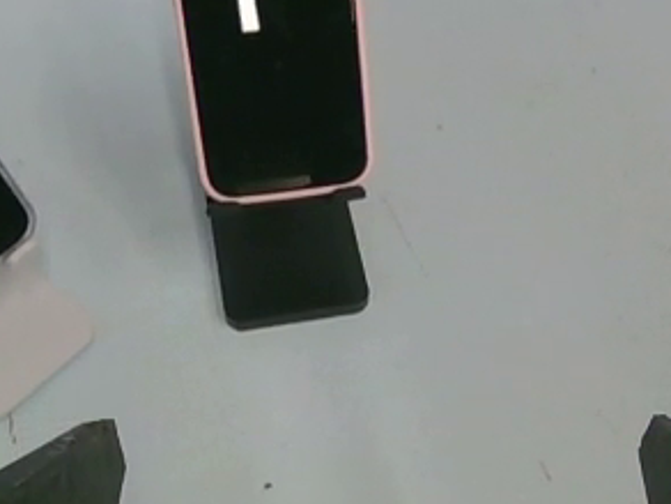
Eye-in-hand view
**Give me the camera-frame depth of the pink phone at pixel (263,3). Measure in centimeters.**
The camera is 37.0 centimetres from the pink phone at pixel (263,3).

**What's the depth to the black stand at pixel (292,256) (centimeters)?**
I'd say 44.8 centimetres.

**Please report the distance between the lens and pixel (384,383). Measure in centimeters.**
I'd estimate 41.7 centimetres.

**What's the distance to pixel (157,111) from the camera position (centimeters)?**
Roughly 50.7 centimetres.

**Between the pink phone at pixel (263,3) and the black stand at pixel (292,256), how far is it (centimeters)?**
It comes to 12.8 centimetres.

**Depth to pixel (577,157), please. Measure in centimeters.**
Maybe 49.6 centimetres.

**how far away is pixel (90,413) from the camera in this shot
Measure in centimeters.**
I'd estimate 40.6 centimetres.

